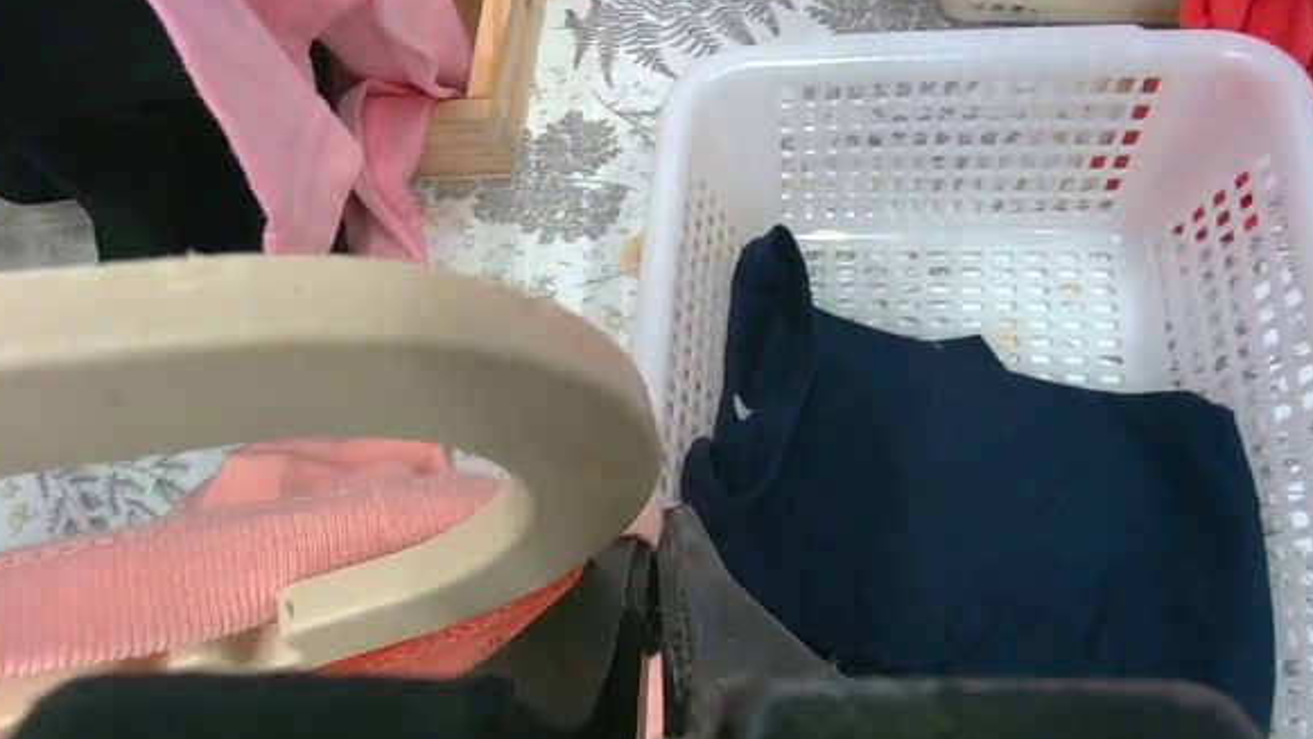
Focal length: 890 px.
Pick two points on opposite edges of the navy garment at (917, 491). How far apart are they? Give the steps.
Actual size ≈ 22.7 cm
Edge pixels: (719, 411), (1274, 636)
Size in the image = √((1274 - 719)² + (636 - 411)²) = 599 px
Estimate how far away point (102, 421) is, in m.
0.07
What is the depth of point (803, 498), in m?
0.38
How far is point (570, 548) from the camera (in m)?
0.12
